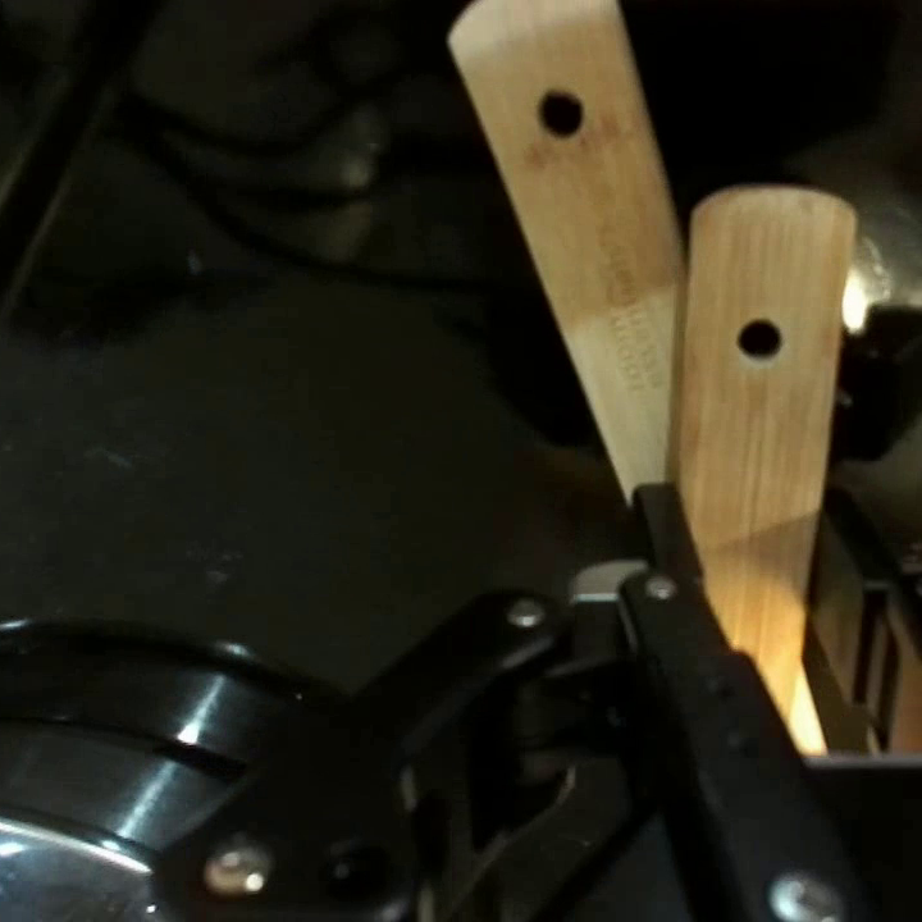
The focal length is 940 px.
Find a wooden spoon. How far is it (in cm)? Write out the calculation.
Pixel: (762, 421)
Edges: (673, 461), (828, 469)
Apparent size = √((828 - 673)² + (469 - 461)²) = 155 px
Actual size ≈ 2.6 cm
Depth = focal length · actual size / apparent size = 940 · 2.6 / 155 = 15.8 cm
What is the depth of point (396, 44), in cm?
15.8
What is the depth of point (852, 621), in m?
0.146
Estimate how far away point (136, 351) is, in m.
0.179
